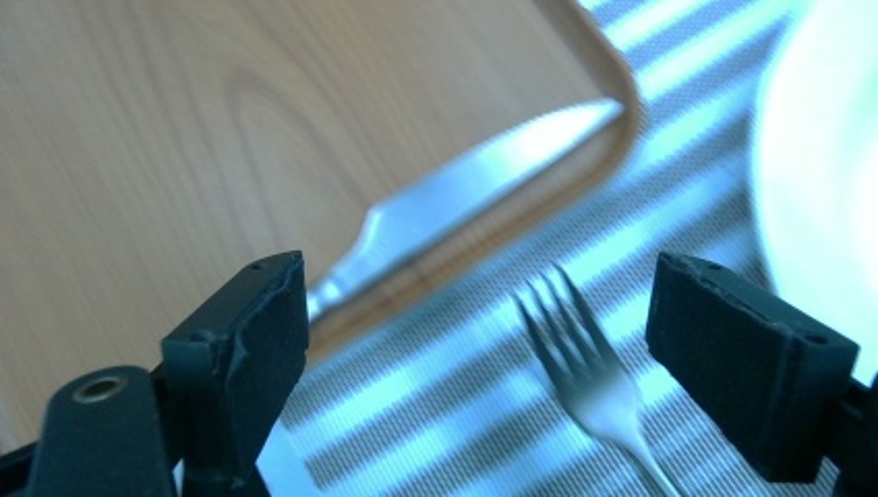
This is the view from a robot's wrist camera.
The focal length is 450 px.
**how far away is the white plate at (x=814, y=131) from the camera in this shot
A: 92 millimetres
B: 272 millimetres
C: 189 millimetres
D: 132 millimetres**
D

**Do you know how wide the knife at (x=431, y=208) is?
A: 20 millimetres
B: 41 millimetres**
A

**Distance of the metal fork at (x=595, y=388) from the lens?
A: 309 millimetres
B: 72 millimetres
C: 149 millimetres
D: 643 millimetres**
C

**Can u tell how long the knife at (x=431, y=208) is
A: 210 millimetres
B: 379 millimetres
C: 682 millimetres
D: 117 millimetres**
D

**From this vantage point, how far off is the knife at (x=431, y=208)?
A: 256 millimetres
B: 159 millimetres**
B

